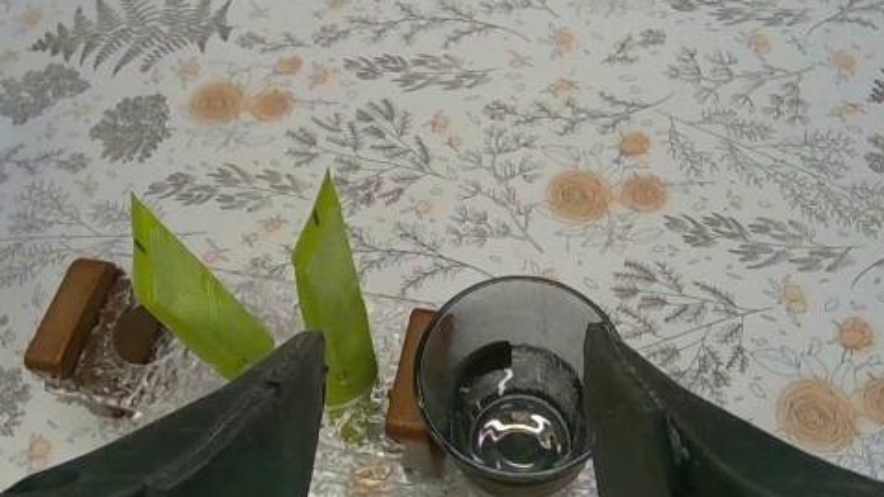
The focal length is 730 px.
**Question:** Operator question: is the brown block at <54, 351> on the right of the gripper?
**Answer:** No.

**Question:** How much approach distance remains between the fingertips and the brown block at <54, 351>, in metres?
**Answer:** Around 0.094 m.

